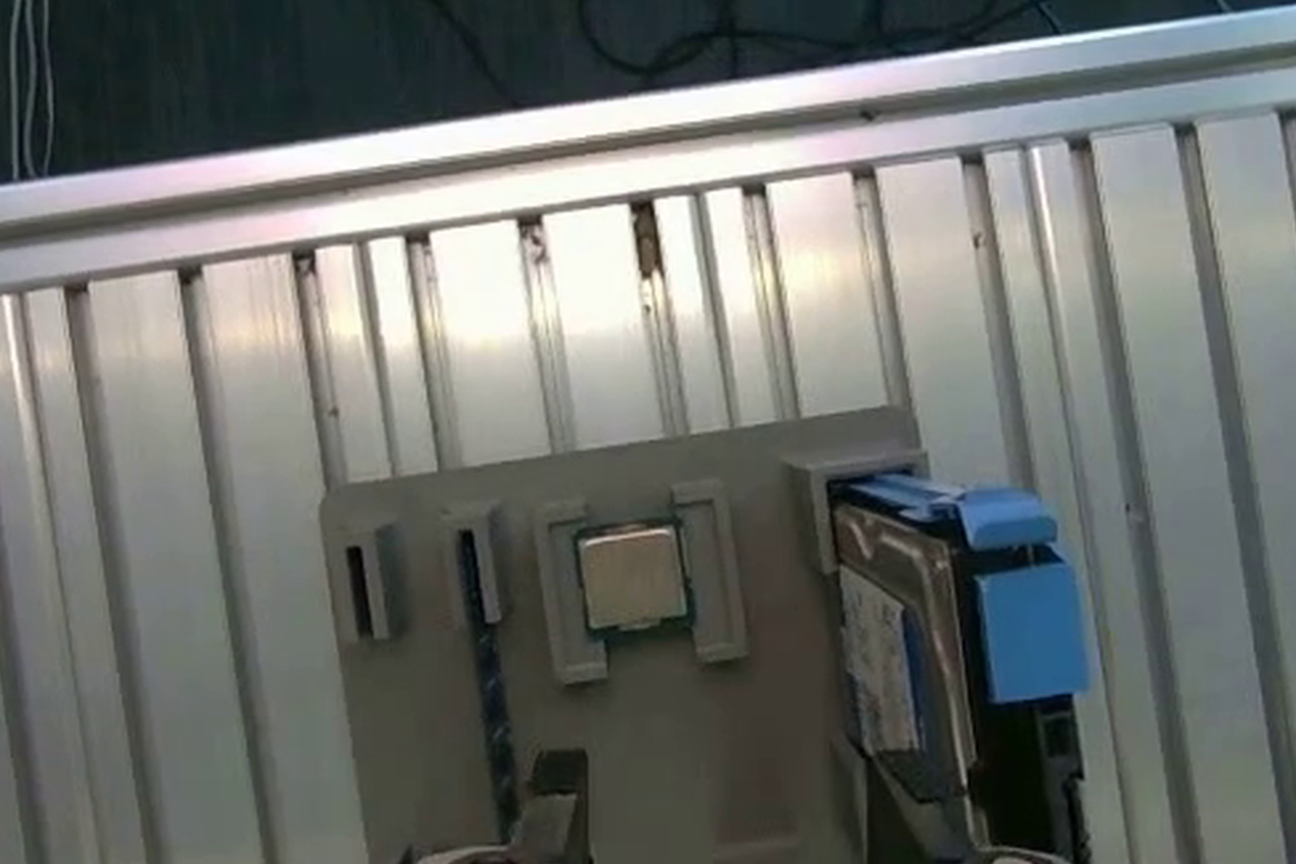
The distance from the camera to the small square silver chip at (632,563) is thirty-five centimetres.
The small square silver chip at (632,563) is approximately three centimetres in width.
